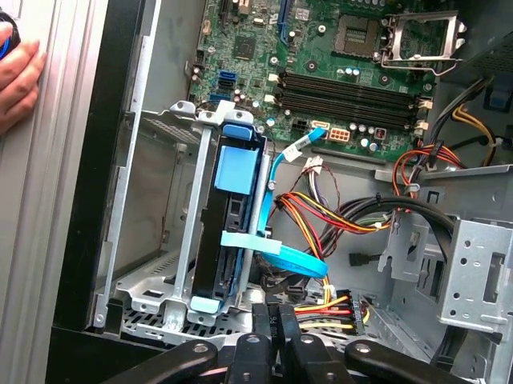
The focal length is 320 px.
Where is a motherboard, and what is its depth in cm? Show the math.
Location: (296, 63)
Edge pixels: (199, 46), (434, 86)
Size in pixels = √((434 − 199)² + (86 − 46)²) = 238 px
Real size ≈ 24.2 cm
Depth = focal length × real size / size in pixels = 320 × 24.2 / 238 = 32.5 cm
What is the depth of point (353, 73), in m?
0.317
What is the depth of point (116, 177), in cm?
18.1
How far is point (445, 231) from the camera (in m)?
0.231
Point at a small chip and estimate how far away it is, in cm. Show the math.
Location: (244, 44)
Edge pixels: (243, 59), (245, 37)
Size in pixels = √((245 − 243)² + (59 − 37)²) = 22 px
Real size ≈ 2.3 cm
Depth = focal length × real size / size in pixels = 320 × 2.3 / 22 = 33.5 cm
